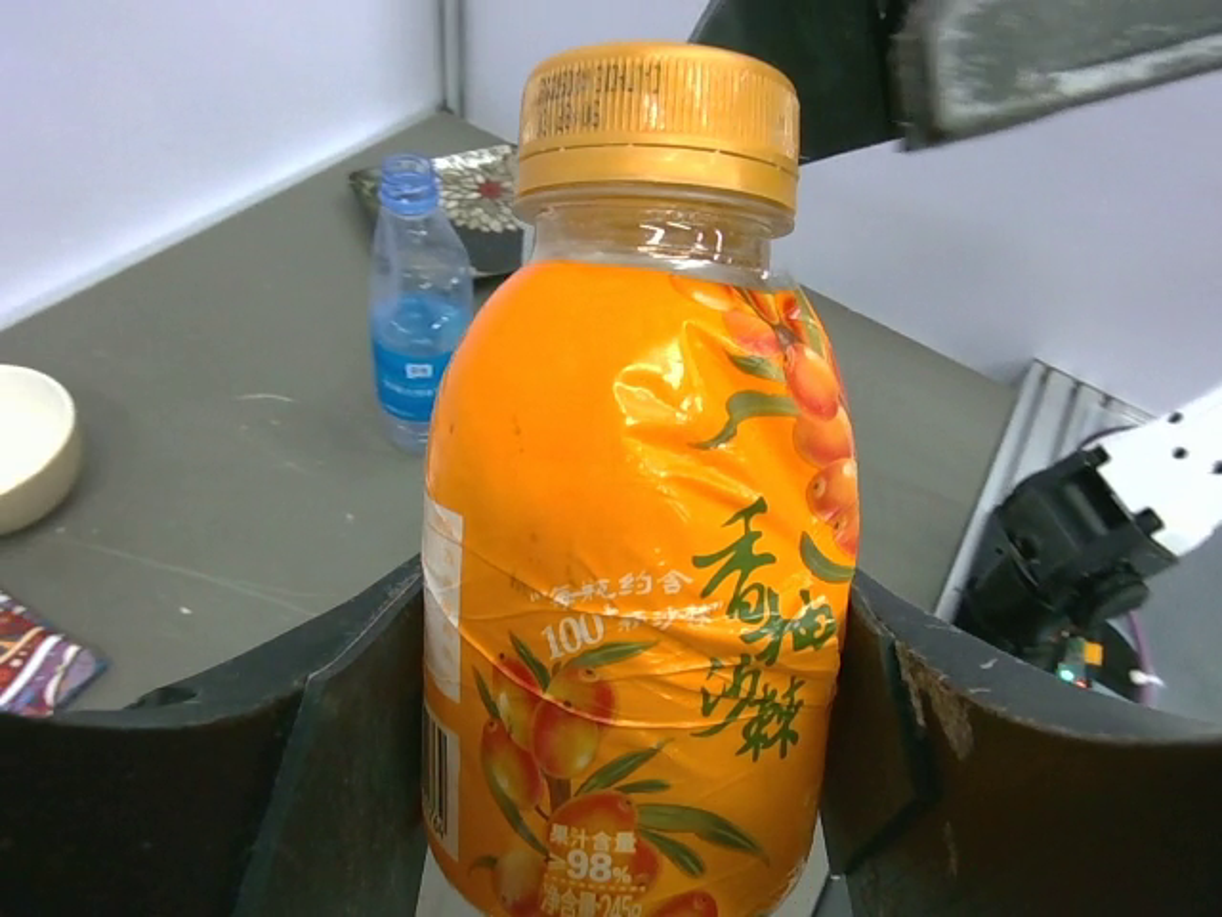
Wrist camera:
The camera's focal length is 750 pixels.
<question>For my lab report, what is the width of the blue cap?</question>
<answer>3.0 centimetres</answer>
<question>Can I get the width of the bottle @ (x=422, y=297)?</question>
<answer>6.2 centimetres</answer>
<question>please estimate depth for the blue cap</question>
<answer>40.5 centimetres</answer>
